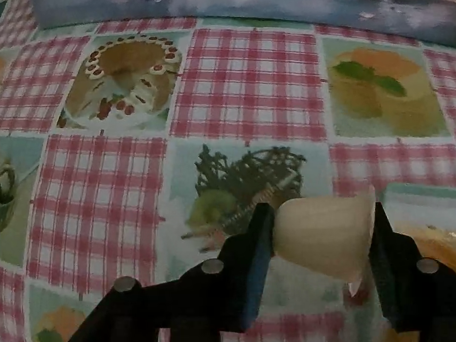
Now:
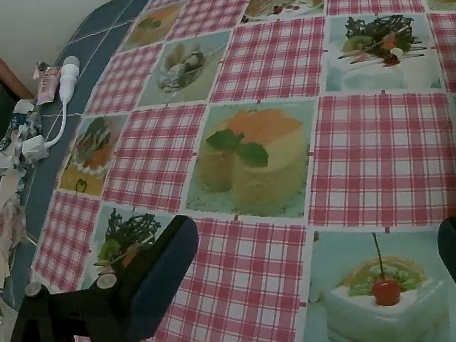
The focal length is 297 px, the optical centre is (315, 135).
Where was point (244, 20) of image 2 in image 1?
[61, 120]
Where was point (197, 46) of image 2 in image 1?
[9, 155]
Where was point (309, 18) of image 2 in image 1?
[144, 137]
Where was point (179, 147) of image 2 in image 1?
[12, 332]
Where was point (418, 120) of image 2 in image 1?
out of view
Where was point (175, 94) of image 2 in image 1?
out of view
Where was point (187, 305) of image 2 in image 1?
out of view
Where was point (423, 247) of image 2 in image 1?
out of view
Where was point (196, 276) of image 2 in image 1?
out of view
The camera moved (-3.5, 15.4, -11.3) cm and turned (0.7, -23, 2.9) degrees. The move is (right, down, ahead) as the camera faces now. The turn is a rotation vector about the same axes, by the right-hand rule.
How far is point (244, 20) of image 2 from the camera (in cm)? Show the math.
In image 1: (61, 120)
Lens distortion: too large to triangulate
Estimated depth ≈ 37.3 cm
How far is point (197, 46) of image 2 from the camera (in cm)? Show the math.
In image 1: (9, 155)
Lens distortion: too large to triangulate
Estimated depth ≈ 36.8 cm
